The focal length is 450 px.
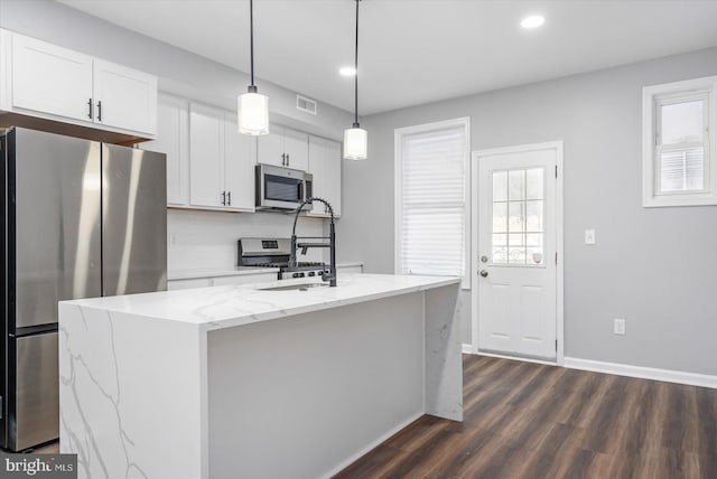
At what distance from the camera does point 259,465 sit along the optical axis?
1800 millimetres

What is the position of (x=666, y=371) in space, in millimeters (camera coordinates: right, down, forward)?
(2491, 1066, 3617)

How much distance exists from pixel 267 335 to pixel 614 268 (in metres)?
3.28

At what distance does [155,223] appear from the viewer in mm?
3002

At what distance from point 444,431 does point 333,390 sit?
0.88 meters

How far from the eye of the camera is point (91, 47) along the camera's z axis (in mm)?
2947

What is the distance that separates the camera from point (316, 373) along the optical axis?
2090 mm

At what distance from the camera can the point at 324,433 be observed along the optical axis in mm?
2133

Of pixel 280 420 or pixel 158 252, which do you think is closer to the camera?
pixel 280 420

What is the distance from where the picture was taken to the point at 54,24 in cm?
277

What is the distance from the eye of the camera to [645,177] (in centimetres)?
370

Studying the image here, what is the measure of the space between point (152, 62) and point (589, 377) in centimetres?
425

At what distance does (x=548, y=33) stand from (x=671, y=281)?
2207 mm

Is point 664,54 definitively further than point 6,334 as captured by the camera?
Yes

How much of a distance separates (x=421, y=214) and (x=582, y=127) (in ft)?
5.87

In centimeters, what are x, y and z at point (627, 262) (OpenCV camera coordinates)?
(229, 19, 379)

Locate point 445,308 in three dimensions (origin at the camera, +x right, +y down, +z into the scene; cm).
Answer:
(56, 45, 289)

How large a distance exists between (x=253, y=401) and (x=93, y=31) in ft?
8.87

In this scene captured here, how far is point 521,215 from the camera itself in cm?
429

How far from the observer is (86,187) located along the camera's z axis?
2648mm

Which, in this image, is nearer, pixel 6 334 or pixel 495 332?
pixel 6 334

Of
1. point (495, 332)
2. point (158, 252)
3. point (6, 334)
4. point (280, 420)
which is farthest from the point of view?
point (495, 332)

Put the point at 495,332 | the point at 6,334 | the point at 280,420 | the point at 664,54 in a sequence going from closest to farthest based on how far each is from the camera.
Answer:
the point at 280,420 < the point at 6,334 < the point at 664,54 < the point at 495,332
